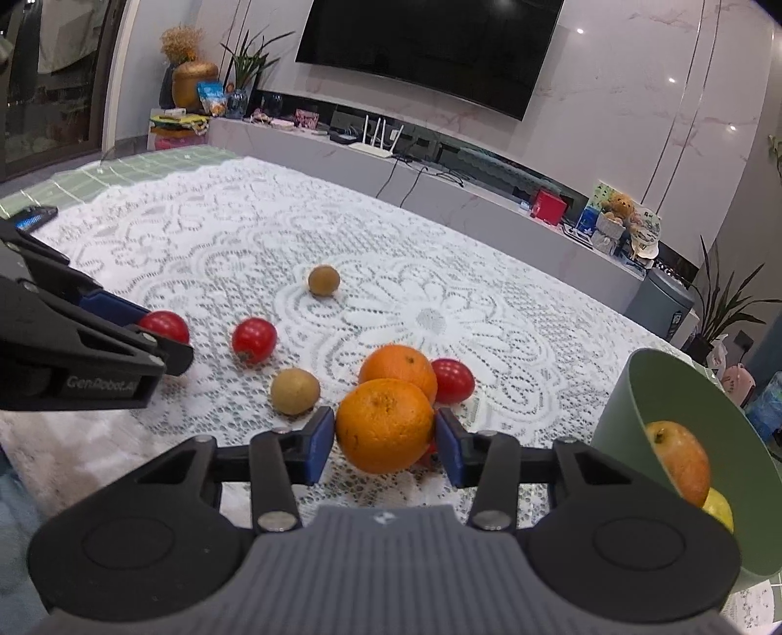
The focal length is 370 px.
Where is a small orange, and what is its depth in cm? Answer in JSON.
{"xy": [384, 431], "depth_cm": 13.3}
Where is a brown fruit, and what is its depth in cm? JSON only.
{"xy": [324, 279], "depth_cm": 29.5}
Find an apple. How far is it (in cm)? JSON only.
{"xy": [677, 448], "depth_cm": 13.2}
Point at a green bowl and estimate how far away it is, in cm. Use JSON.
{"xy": [658, 387], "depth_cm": 23.1}
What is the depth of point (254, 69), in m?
1.658
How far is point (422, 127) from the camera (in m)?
1.635
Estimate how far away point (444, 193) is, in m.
1.514
